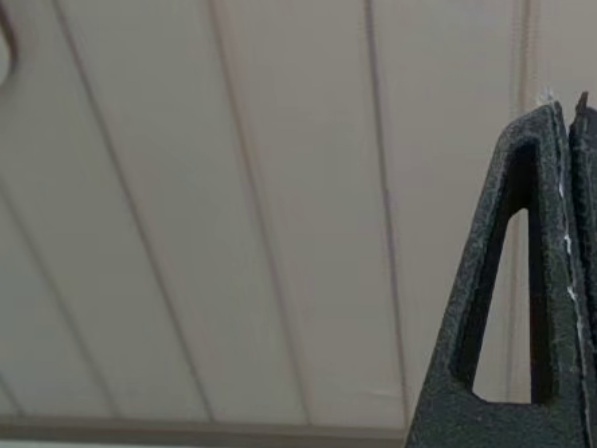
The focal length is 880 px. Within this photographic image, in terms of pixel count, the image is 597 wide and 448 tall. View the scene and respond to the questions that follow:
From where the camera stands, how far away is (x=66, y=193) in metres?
0.796

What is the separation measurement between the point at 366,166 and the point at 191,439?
1.776 ft

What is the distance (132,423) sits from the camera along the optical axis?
1108 mm

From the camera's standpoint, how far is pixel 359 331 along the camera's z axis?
2.879 feet

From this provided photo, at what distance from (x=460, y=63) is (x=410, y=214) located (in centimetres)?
16.9

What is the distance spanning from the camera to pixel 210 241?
0.810 meters

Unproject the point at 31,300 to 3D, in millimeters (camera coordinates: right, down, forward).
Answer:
(-252, 73, 931)

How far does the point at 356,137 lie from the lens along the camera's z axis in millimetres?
680

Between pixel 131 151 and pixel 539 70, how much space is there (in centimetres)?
33.5

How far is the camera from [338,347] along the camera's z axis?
0.905m

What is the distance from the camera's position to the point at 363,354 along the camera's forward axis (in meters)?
0.910

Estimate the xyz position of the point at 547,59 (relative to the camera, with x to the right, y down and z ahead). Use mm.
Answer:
(173, -114, 587)

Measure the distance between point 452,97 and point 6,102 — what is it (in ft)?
1.131

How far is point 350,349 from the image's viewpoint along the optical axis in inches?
35.66

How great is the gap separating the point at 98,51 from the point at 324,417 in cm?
52.5

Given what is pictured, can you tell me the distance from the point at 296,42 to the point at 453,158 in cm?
15.3

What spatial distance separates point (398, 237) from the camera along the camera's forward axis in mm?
761

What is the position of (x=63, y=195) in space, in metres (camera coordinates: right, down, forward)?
(-0.193, -0.025, 0.800)
